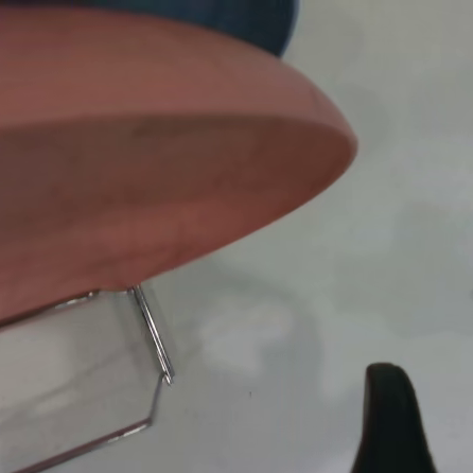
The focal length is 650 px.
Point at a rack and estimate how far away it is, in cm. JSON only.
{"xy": [150, 350], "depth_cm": 26.6}
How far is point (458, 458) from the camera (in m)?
0.30
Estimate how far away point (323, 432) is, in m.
0.28
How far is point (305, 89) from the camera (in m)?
0.11
